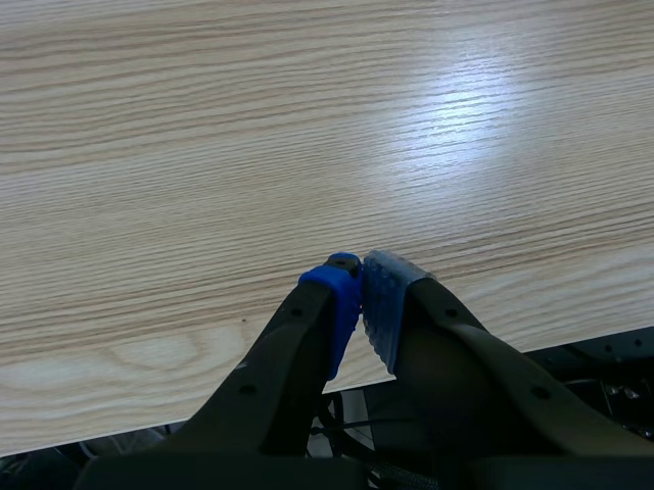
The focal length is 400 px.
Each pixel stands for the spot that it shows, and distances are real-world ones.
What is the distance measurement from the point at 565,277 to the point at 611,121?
0.082 m

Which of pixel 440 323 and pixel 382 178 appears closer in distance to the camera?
pixel 440 323

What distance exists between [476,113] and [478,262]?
7.4cm

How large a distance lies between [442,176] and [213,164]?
0.352 ft

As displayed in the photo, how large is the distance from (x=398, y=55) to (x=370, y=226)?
90 millimetres

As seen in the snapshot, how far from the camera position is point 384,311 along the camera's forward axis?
117 millimetres

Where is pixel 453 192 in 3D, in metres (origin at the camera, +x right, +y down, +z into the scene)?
(0.057, -0.028, 0.185)

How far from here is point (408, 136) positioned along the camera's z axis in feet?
0.627

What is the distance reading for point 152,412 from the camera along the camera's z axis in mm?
165

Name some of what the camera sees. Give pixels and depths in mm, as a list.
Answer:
- wooden table (203, 153): 189 mm

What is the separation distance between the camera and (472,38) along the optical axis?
0.664 feet

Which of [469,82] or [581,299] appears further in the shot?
[469,82]

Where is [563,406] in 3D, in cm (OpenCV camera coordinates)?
(3.7, 2.5, 6.4)

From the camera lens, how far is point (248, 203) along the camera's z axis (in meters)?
0.184

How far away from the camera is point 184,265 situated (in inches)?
7.00

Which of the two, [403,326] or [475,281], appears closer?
[403,326]

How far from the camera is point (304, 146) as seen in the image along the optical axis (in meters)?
0.190

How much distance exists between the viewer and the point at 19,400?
0.166m
